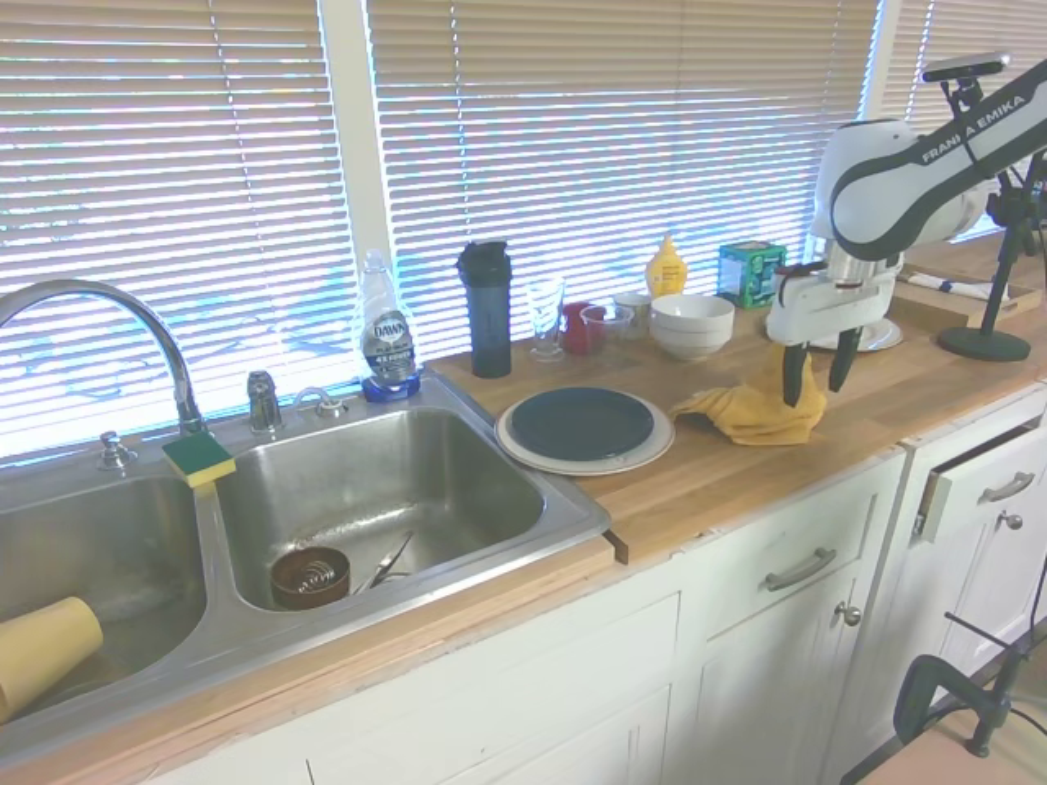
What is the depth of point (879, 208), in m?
0.64
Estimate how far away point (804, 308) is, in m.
0.79
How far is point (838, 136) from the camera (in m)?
0.75
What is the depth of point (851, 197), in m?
0.66
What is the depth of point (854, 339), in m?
0.88
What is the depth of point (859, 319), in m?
0.86
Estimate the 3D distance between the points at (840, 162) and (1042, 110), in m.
0.22
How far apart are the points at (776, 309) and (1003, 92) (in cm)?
30.7
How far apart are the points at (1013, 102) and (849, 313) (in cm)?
32.6
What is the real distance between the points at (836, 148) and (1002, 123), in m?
0.20
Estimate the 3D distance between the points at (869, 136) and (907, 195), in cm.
14.1
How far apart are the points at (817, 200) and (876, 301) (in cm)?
17.6
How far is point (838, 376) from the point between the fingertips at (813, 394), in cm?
4.5
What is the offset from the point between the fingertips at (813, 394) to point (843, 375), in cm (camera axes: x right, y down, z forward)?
4.0, -2.7, -0.1
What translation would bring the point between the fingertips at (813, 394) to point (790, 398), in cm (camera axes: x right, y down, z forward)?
-4.2, 0.4, -2.5
